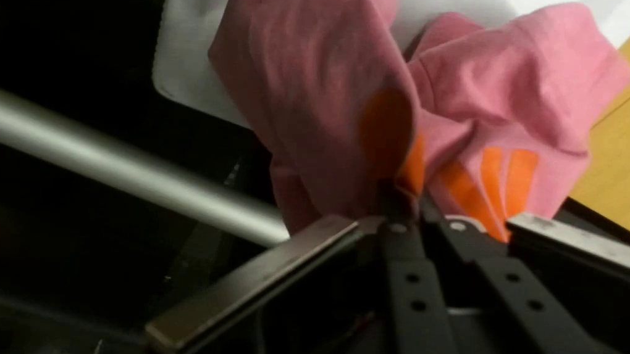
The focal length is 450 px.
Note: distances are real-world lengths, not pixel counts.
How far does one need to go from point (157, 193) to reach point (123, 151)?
0.04m

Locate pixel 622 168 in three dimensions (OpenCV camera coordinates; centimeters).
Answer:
(37.8, -1.1, 54.8)

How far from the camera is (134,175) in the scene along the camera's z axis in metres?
0.36

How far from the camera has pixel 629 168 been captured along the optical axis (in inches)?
21.57

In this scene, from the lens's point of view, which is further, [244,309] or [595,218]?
[595,218]

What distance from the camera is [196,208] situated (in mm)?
383

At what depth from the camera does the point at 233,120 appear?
338 mm

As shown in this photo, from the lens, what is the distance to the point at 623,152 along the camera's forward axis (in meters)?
0.53

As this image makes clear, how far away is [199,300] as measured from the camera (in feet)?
0.32

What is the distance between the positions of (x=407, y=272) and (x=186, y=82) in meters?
0.26

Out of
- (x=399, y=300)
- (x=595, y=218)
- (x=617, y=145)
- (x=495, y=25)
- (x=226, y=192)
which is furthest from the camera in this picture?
(x=595, y=218)

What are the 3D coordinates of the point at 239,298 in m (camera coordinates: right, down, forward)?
(-0.016, 0.025, 0.096)

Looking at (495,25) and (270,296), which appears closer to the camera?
(270,296)

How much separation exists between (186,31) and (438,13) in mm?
158

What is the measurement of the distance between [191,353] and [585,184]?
0.60 m

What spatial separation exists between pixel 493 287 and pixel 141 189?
329mm

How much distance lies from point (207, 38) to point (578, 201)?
525 mm

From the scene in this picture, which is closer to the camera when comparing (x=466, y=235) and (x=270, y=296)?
(x=270, y=296)

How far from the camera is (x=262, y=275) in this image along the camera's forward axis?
0.341 feet

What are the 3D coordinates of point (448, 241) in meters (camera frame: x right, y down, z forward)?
(0.035, 0.017, 0.120)

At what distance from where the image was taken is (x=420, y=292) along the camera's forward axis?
9.1cm

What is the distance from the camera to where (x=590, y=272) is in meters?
0.11

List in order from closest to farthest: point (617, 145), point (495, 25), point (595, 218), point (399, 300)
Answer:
point (399, 300) < point (495, 25) < point (617, 145) < point (595, 218)
